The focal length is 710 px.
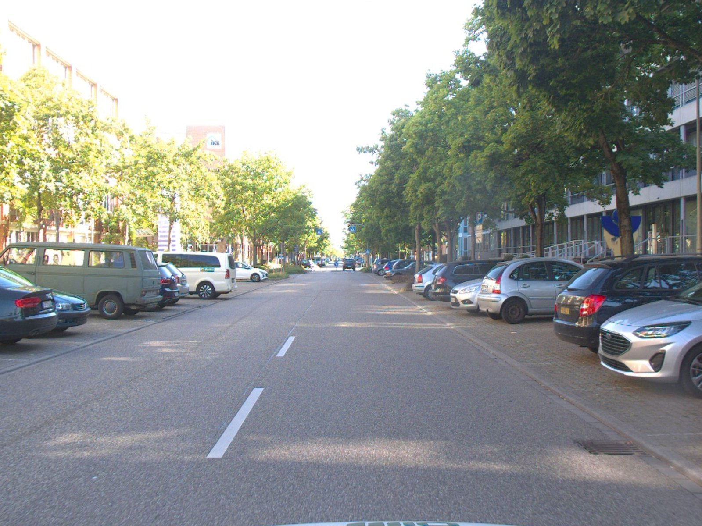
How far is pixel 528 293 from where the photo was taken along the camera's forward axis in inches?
671

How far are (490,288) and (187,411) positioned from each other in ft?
37.3

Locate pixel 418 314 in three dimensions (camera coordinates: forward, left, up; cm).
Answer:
(2011, -191, -140)

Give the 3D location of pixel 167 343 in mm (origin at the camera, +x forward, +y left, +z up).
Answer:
(13885, 3572, -1495)

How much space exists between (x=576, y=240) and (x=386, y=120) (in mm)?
20780

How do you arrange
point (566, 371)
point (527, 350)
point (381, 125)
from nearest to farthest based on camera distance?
1. point (566, 371)
2. point (527, 350)
3. point (381, 125)

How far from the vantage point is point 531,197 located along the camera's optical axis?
35820 millimetres

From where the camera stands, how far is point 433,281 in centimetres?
2296

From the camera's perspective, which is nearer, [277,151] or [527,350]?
[527,350]

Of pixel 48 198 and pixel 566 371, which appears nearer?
pixel 566 371

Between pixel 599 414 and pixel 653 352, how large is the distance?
97cm

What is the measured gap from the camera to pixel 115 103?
55.0 meters

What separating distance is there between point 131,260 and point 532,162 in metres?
12.8

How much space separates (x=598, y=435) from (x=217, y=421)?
3552mm

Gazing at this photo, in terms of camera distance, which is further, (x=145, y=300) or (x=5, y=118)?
(x=5, y=118)

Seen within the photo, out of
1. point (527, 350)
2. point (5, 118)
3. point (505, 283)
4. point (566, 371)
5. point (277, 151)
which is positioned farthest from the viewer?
point (277, 151)

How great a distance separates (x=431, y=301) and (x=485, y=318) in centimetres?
700

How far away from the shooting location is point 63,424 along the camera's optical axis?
684cm

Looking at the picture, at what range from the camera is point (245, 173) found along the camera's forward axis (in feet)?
190

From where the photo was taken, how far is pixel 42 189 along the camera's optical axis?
92.8 feet

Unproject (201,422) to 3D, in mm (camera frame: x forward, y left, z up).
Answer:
(6865, 1444, -1464)

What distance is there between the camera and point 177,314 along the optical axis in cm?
2128

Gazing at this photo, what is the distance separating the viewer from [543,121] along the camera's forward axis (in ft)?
68.2
